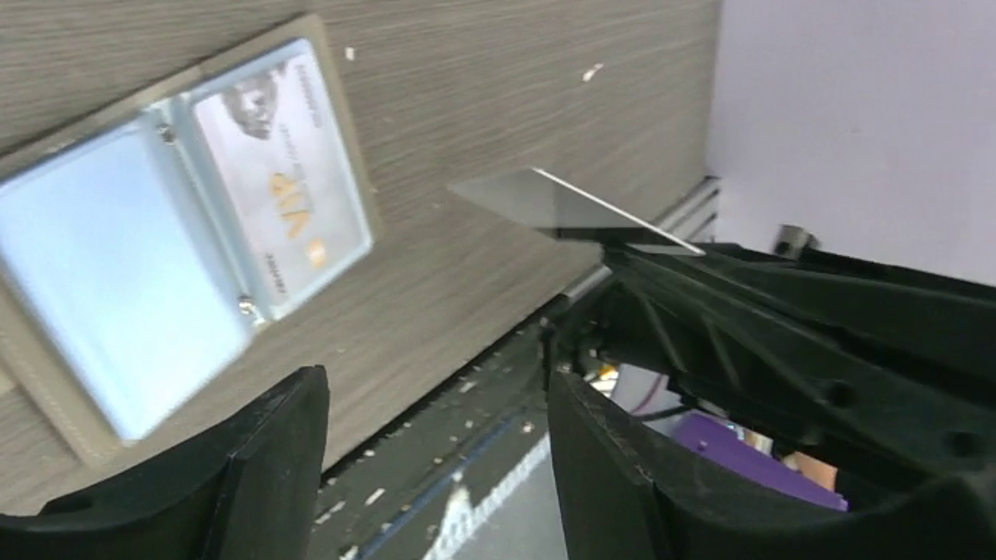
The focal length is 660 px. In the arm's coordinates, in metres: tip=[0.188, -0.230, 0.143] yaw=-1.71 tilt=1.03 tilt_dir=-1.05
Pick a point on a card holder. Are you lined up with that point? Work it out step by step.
Card holder: pixel (153, 232)
Going straight down, the gripper lands at: (148, 283)
Offset right in the image ~ 0.004 m
Offset up in the image ~ 0.017 m
Image right, in the arm's axes = (cos(yaw), sin(yaw)) = (cos(-1.71), sin(-1.71)) = (-0.139, -0.990)
Image up, in the arm's axes = (-sin(yaw), cos(yaw)) = (0.990, -0.139)
Move = offset right * image right + offset up * image up = 0.004 * (-0.139, -0.990) + 0.017 * (0.990, -0.139) = (0.016, -0.006) m
New position = tip + move = (0.188, -0.230) + (0.016, -0.006) = (0.204, -0.236) m
Length of the move = sqrt(0.016**2 + (-0.006)**2) = 0.017 m
Lined up (within 0.02 m)? 0.017 < 0.02, so yes
